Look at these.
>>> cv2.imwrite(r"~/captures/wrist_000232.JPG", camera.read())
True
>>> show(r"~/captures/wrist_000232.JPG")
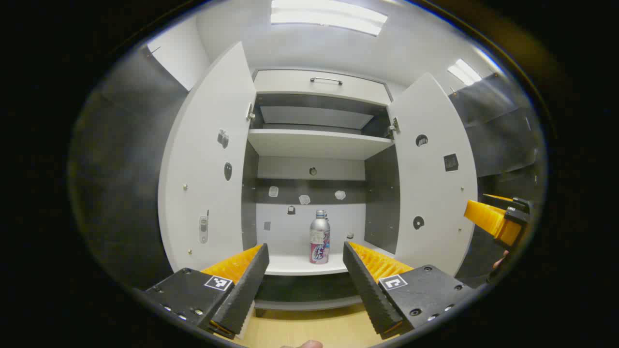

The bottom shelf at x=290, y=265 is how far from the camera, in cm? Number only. 38.9
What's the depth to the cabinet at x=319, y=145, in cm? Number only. 51.9
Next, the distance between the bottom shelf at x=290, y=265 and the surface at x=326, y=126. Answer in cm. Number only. 66.3
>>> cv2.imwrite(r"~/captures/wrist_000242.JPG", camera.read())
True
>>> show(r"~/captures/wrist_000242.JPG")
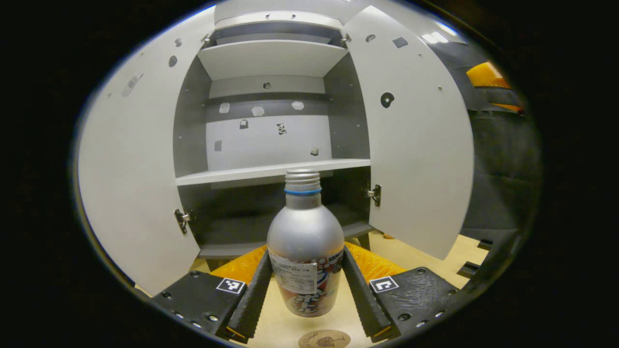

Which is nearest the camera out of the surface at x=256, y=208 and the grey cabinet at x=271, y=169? grey cabinet at x=271, y=169
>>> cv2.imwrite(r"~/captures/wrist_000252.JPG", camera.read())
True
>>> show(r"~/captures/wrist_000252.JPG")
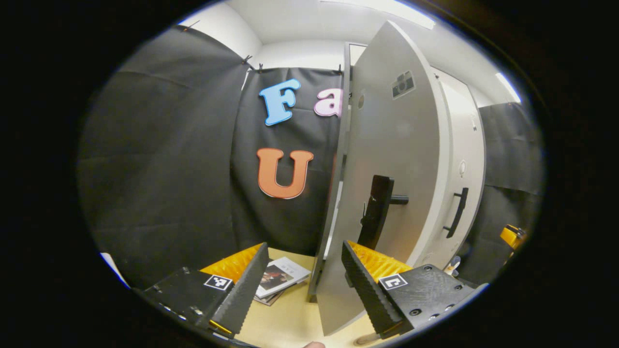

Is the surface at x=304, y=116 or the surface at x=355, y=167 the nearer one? surface at x=355, y=167
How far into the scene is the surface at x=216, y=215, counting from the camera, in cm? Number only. 72.9
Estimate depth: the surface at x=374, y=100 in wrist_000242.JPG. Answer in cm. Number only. 29.7
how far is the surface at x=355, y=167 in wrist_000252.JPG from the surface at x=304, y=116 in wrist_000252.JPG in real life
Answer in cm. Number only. 66.7
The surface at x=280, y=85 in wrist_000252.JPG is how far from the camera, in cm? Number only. 80.8
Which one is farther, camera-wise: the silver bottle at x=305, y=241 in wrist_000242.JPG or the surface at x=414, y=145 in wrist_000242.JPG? surface at x=414, y=145 in wrist_000242.JPG
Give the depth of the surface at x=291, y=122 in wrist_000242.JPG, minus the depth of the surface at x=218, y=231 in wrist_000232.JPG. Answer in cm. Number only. 31.8
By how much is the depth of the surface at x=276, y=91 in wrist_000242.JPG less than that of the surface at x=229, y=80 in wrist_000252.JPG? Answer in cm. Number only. 12.6
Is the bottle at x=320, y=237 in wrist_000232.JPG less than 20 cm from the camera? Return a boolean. false
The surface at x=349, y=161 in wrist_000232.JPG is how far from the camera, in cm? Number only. 68.6
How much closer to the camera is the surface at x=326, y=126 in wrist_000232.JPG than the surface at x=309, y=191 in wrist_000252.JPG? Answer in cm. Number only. 18.2
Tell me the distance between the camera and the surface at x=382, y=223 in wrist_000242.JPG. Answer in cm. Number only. 31.4
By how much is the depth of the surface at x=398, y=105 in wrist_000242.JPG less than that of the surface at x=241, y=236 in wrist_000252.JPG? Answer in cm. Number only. 66.1
